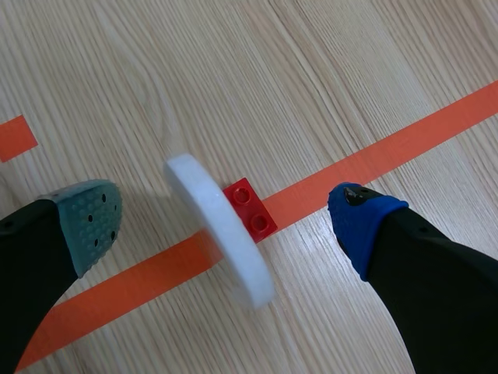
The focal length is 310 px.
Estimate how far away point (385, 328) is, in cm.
17.9
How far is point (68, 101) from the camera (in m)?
0.180
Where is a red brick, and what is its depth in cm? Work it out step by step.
Position in the image: (250, 209)
Endpoints: (234, 183), (267, 236)
Size in the image = √((267 − 234)² + (236 − 183)²) = 62 px
True size ≈ 3.7 cm
Depth = focal length × true size / size in the image = 310 × 3.7 / 62 = 18.5 cm
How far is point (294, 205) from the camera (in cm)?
18.7
